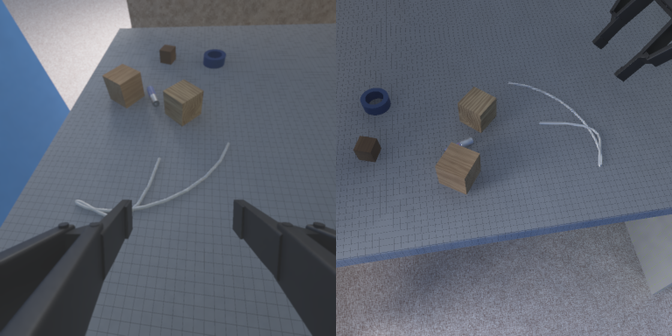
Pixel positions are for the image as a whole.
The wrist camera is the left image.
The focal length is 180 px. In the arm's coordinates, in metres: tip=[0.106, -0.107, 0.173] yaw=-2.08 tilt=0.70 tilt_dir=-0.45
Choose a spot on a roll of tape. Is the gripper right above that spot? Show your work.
Roll of tape: at (214, 62)
Spot straight below the gripper: (181, 240)
Offset right in the image ≈ 0.088 m
Offset up in the image ≈ 0.368 m
Image right, in the arm's axes = (cos(yaw), sin(yaw)) = (cos(-2.08), sin(-2.08)) = (-0.487, -0.873)
Image up, in the arm's axes = (-sin(yaw), cos(yaw)) = (0.873, -0.487)
Move = offset right × image right + offset up × image up = 0.088 × (-0.487, -0.873) + 0.368 × (0.873, -0.487) = (0.278, -0.256) m
Target = tip + move = (0.106, -0.107) + (0.278, -0.256) = (0.384, -0.363) m
Length of the move = √(0.278² + (-0.256)²) = 0.378 m
Lined up (within 0.02 m)? 0.378 ≥ 0.02, so no
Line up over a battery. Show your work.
Battery: at (153, 96)
Spot straight below the gripper: (181, 240)
Offset right in the image ≈ -0.043 m
Offset up in the image ≈ 0.259 m
Image right, in the arm's axes = (cos(yaw), sin(yaw)) = (cos(-2.08), sin(-2.08)) = (-0.487, -0.873)
Image up, in the arm's axes = (-sin(yaw), cos(yaw)) = (0.873, -0.487)
Move = offset right × image right + offset up × image up = -0.043 × (-0.487, -0.873) + 0.259 × (0.873, -0.487) = (0.247, -0.089) m
Target = tip + move = (0.106, -0.107) + (0.247, -0.089) = (0.353, -0.196) m
Length of the move = √(0.247² + (-0.089)²) = 0.263 m
Lined up to begin with (within 0.02 m)? 0.263 ≥ 0.02, so no
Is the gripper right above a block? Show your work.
Block: at (183, 102)
Spot straight below the gripper: (181, 240)
Offset right in the image ≈ 0.010 m
Offset up in the image ≈ 0.193 m
Image right, in the arm's axes = (cos(yaw), sin(yaw)) = (cos(-2.08), sin(-2.08)) = (-0.487, -0.873)
Image up, in the arm's axes = (-sin(yaw), cos(yaw)) = (0.873, -0.487)
Move = offset right × image right + offset up × image up = 0.010 × (-0.487, -0.873) + 0.193 × (0.873, -0.487) = (0.164, -0.103) m
Target = tip + move = (0.106, -0.107) + (0.164, -0.103) = (0.270, -0.210) m
Length of the move = √(0.164² + (-0.103)²) = 0.194 m
Lined up (within 0.02 m)? 0.194 ≥ 0.02, so no
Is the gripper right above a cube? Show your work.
Cube: at (124, 85)
Spot straight below the gripper: (181, 240)
Offset right in the image ≈ -0.090 m
Offset up in the image ≈ 0.252 m
Image right, in the arm's axes = (cos(yaw), sin(yaw)) = (cos(-2.08), sin(-2.08)) = (-0.487, -0.873)
Image up, in the arm's axes = (-sin(yaw), cos(yaw)) = (0.873, -0.487)
Move = offset right × image right + offset up × image up = -0.090 × (-0.487, -0.873) + 0.252 × (0.873, -0.487) = (0.264, -0.044) m
Target = tip + move = (0.106, -0.107) + (0.264, -0.044) = (0.370, -0.151) m
Length of the move = √(0.264² + (-0.044)²) = 0.268 m
Lined up (within 0.02 m)? 0.268 ≥ 0.02, so no
